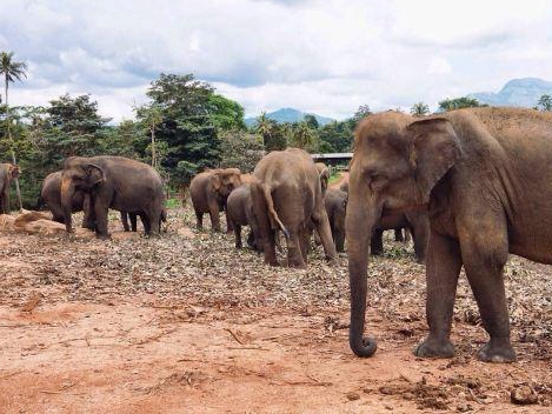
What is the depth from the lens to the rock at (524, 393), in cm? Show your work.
Edge pixels: (509, 394), (538, 394)
Actual size parallel to the image plane ≈ 23.2 cm
Size in the image = 538 - 509 = 29 px
Focal length ≈ 650 px
Depth = focal length · actual size / size in the image = 650 · 23.2 / 29 = 520.0 cm
